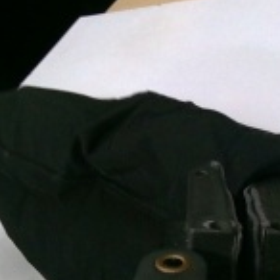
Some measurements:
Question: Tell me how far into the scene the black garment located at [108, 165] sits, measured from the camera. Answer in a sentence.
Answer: Measured from the camera, the black garment located at [108, 165] is 164 mm away.

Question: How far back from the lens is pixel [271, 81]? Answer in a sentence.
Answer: Pixel [271, 81] has a depth from the camera of 291 mm.

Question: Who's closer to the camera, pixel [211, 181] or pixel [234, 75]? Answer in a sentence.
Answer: Measured from the camera, the closer of pixel [211, 181] and pixel [234, 75] is pixel [211, 181].

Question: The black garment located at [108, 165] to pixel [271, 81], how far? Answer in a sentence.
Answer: The distance from the black garment located at [108, 165] to pixel [271, 81] is 173 mm.

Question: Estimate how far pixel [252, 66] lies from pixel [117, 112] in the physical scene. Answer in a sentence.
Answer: The distance separating pixel [117, 112] and pixel [252, 66] is roughly 178 mm.

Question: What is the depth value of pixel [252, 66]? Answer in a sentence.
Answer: The scene depth at pixel [252, 66] is 317 mm.

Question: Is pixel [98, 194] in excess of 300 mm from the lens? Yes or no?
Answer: No

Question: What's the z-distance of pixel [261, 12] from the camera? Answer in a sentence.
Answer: Relative to the camera, pixel [261, 12] sits at a depth of 363 mm.

